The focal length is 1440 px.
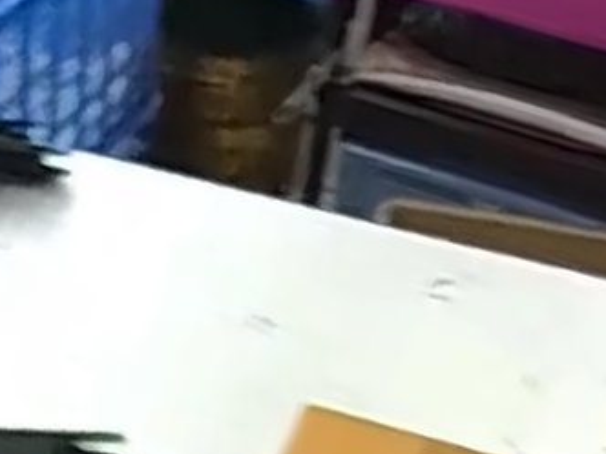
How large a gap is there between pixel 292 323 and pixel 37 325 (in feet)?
0.372

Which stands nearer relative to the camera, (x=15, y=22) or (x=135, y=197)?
(x=135, y=197)

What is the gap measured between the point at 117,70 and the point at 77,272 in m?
1.276

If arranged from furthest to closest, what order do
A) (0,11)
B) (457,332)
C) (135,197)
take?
1. (0,11)
2. (135,197)
3. (457,332)

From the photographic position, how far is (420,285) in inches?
26.38

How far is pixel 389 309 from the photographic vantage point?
0.656m

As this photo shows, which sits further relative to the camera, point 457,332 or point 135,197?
point 135,197

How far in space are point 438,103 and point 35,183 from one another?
1.052 meters

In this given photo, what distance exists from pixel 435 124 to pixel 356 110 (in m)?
0.094

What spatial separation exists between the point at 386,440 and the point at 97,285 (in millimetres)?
194

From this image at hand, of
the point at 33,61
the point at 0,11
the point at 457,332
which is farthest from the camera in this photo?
the point at 33,61

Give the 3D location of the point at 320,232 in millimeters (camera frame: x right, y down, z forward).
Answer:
(8, 3, 708)

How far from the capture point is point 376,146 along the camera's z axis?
172.7 cm

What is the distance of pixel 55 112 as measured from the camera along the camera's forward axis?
5.663 ft

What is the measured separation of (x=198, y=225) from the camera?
69.9 cm

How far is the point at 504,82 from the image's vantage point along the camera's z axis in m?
1.687

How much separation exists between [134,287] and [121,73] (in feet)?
4.256

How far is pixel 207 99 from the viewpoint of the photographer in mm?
2311

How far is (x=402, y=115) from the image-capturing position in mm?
1712

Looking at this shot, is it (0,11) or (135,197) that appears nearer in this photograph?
(135,197)

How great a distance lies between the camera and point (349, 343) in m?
0.632

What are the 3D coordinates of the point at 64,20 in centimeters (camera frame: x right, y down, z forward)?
(-27.1, -23.6, 163.5)

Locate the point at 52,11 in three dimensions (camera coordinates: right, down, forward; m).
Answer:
(-0.279, -0.240, 1.593)
